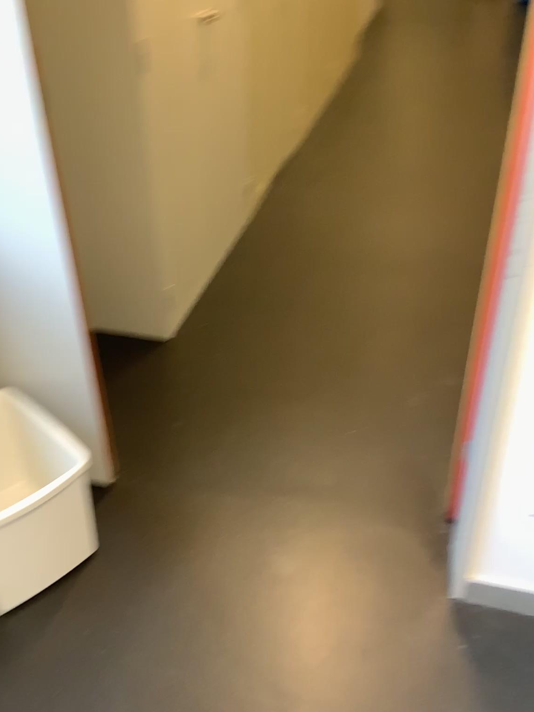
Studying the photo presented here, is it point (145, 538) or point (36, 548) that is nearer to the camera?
point (36, 548)

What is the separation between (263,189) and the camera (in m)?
3.70

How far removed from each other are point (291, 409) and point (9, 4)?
1.37 meters

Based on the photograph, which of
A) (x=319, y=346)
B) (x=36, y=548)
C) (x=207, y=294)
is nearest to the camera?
(x=36, y=548)

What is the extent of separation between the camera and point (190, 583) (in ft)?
5.85

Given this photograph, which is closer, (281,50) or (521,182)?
(521,182)

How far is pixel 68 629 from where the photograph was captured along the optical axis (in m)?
1.69

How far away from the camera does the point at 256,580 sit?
179 centimetres

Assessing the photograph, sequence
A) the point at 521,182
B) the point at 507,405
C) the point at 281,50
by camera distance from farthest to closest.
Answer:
the point at 281,50, the point at 507,405, the point at 521,182

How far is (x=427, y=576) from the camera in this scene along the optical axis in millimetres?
1787

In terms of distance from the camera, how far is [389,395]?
2.36 metres

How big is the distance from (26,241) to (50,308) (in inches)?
6.8

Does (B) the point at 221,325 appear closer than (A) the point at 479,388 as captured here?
No

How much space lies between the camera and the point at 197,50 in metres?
2.58

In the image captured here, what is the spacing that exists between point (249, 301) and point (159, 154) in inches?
27.6

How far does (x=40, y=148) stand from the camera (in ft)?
5.01

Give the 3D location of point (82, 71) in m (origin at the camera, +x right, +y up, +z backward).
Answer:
(-0.53, 0.82, -2.12)

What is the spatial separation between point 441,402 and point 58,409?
1162 millimetres

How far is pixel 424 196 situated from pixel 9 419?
2421 millimetres

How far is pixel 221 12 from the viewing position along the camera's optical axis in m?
2.78

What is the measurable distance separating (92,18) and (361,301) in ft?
4.49

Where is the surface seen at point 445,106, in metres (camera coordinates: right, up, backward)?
(1.14, 1.61, -4.78)

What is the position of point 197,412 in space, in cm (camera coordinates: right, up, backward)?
(-22, -18, -230)
